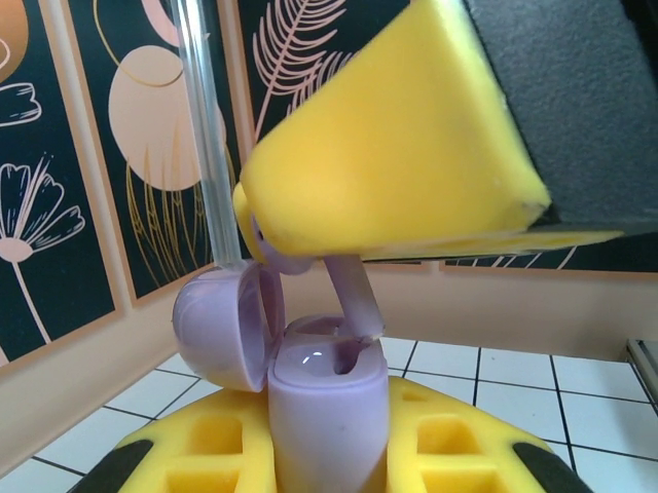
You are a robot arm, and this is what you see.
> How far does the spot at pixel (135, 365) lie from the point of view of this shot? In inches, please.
26.6
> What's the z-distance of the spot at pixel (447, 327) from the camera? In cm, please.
73.6
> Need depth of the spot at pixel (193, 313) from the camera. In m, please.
0.066
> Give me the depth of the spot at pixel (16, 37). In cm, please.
50.4
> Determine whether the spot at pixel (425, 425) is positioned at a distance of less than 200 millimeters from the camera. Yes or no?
Yes
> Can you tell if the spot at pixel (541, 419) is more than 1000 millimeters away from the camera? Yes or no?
No
